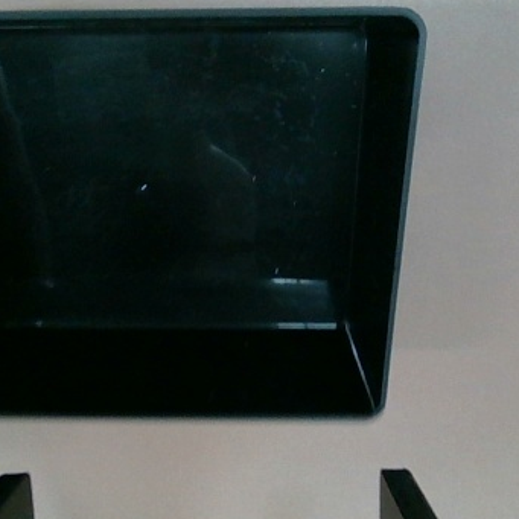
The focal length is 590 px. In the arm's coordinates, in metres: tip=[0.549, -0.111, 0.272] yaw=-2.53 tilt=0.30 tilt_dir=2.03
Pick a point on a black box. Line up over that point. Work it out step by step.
Black box: pixel (391, 203)
Where the gripper would land: (244, 189)
Offset right in the image ~ 0.092 m
Offset up in the image ~ 0.010 m, after correcting for the viewing angle (in raw pixels, the point is below the landing spot)
Image right, in the arm's axes = (cos(yaw), sin(yaw)) = (cos(-2.53), sin(-2.53)) = (-0.819, -0.574)
Image up, in the arm's axes = (-sin(yaw), cos(yaw)) = (0.574, -0.819)
Move = offset right * image right + offset up * image up = 0.092 * (-0.819, -0.574) + 0.010 * (0.574, -0.819) = (-0.070, -0.061) m
Target = tip + move = (0.549, -0.111) + (-0.070, -0.061) = (0.479, -0.172) m
Distance to move = sqrt((-0.070)**2 + (-0.061)**2) = 0.093 m
Lined up before the move (within 0.02 m)? 0.093 >= 0.02, so no
